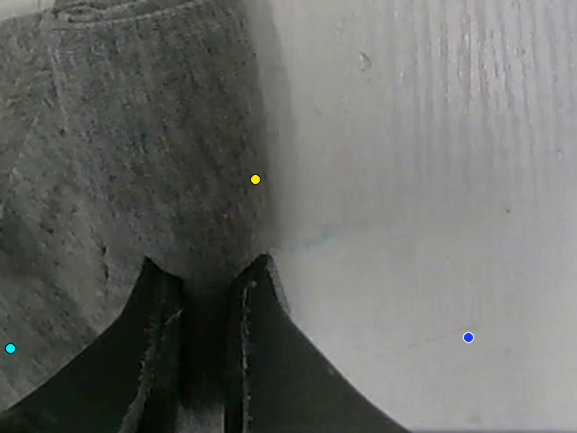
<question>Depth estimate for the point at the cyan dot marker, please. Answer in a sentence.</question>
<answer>From the lens, the point at the cyan dot marker is about 161 millimeters away.</answer>
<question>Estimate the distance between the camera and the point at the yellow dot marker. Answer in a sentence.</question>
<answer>Looking through the camera, the point at the yellow dot marker is about 143 millimeters away.</answer>
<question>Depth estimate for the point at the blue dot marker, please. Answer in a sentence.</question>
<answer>In camera coordinates, the point at the blue dot marker has a depth of 166 millimeters.</answer>
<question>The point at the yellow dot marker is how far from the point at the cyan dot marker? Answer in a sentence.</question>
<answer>The real-world distance between the point at the cyan dot marker and the point at the yellow dot marker is approximately 67 millimeters.</answer>
